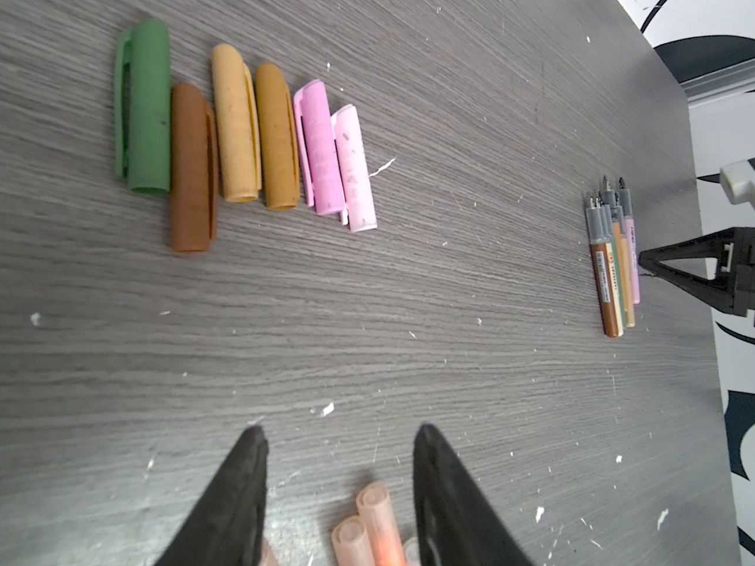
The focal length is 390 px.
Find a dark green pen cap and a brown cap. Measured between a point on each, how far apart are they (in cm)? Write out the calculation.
Dark green pen cap: pixel (142, 109), depth ≈ 13.5 cm
Brown cap: pixel (192, 117), depth ≈ 14.5 cm
Offset across the image ≈ 1.4 cm
Depth offset = 14.5 - 13.5 = 1.0 cm
Straight-line distance = √(offset across the image² + depth offset²) = √(1.4² + 1.0²) = 1.7 cm
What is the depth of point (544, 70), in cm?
35.2
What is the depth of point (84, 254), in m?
0.130
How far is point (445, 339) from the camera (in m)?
0.229
